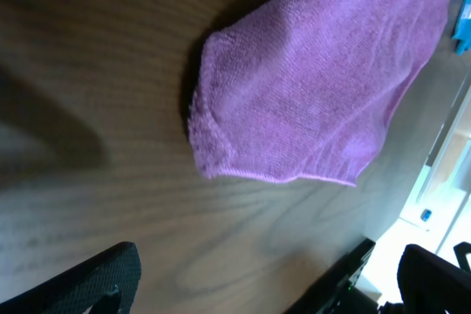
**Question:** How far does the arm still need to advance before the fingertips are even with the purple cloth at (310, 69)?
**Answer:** 11.9 centimeters

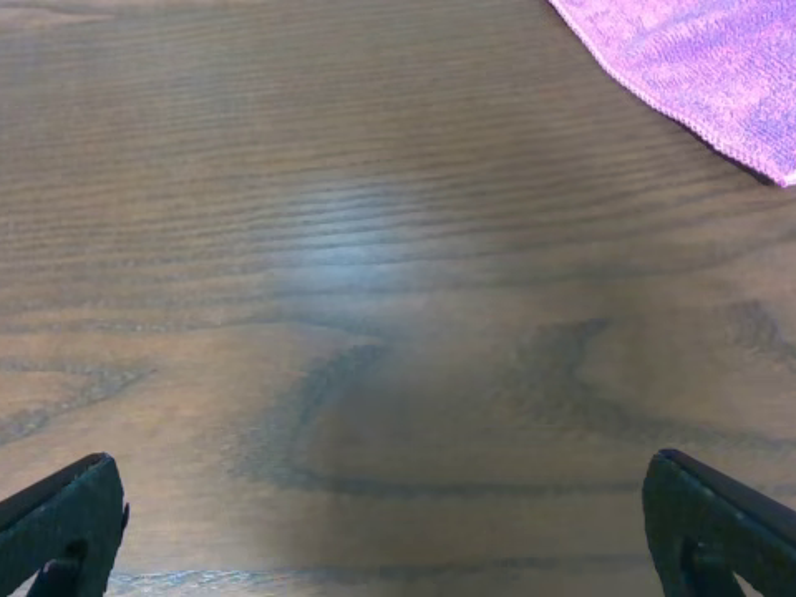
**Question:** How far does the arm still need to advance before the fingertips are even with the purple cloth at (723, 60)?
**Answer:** 18.5 centimeters

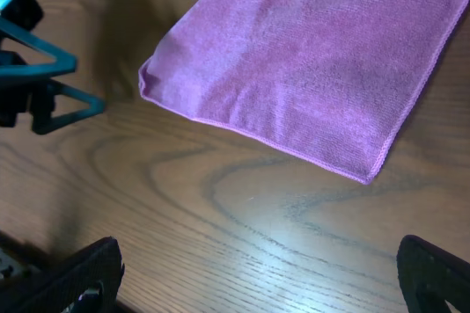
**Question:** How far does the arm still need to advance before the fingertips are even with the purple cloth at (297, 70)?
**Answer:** 19.4 centimeters

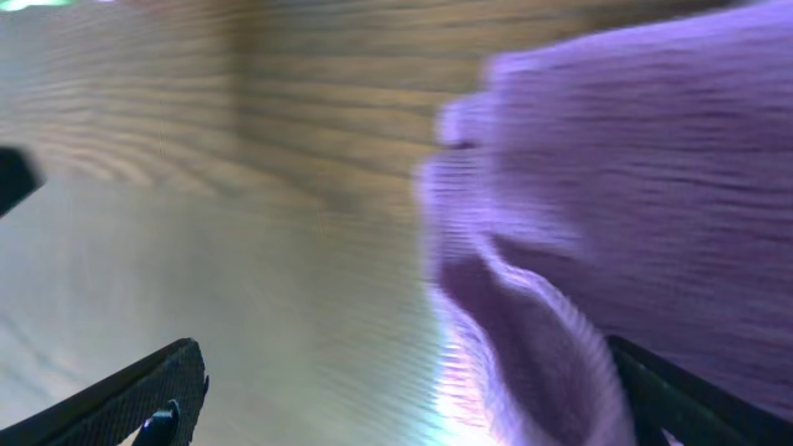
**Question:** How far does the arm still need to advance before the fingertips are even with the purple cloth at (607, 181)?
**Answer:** 3.5 centimeters

